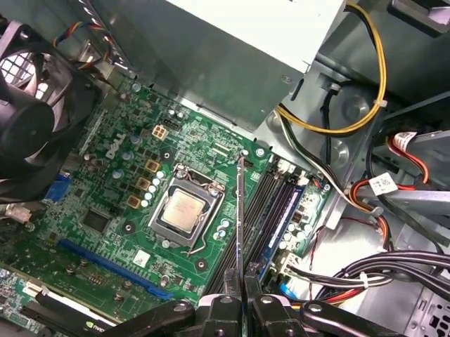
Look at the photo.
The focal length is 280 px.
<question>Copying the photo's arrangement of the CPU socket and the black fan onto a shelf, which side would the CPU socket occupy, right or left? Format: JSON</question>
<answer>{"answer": "right"}</answer>
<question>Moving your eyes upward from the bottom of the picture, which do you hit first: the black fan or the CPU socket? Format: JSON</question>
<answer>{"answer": "the CPU socket"}</answer>
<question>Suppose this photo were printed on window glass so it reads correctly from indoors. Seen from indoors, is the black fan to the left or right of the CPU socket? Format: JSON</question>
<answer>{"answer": "left"}</answer>
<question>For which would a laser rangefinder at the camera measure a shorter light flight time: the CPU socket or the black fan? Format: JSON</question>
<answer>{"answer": "the black fan"}</answer>
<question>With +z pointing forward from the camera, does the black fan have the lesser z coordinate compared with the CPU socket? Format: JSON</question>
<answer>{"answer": "yes"}</answer>
